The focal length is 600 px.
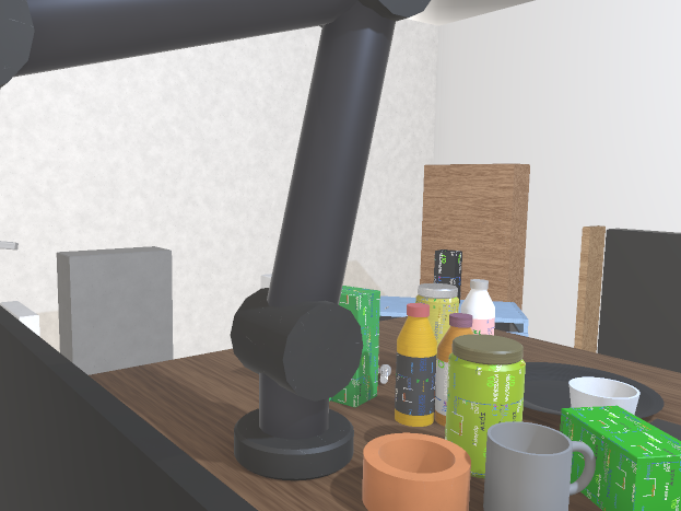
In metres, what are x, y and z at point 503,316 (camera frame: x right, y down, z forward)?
(0.523, 0.197, 1.978)

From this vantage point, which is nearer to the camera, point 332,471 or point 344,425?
point 332,471

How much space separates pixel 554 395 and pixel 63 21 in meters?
0.811

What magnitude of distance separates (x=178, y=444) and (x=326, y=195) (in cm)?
35.0

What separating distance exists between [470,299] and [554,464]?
0.501 metres

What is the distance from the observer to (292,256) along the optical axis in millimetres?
660

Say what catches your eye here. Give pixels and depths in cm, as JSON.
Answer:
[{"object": "bottle", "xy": [415, 369], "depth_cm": 79.1}, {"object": "box", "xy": [633, 463], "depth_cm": 56.7}, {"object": "mug", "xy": [530, 473], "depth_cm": 55.6}]

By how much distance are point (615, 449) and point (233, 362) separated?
25.25 inches

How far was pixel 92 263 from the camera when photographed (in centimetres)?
249.0

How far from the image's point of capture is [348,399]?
86.4cm

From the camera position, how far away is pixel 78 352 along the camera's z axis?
8.171 ft

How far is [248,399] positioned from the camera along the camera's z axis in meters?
0.875

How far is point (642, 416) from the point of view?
2.682 ft

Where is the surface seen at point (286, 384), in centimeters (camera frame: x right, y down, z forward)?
(-5.7, 13.6, 63.3)

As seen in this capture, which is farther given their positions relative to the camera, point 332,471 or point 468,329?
point 468,329

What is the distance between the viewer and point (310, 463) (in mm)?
643

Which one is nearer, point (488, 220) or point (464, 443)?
point (464, 443)

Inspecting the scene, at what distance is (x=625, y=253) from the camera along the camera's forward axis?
2024 mm
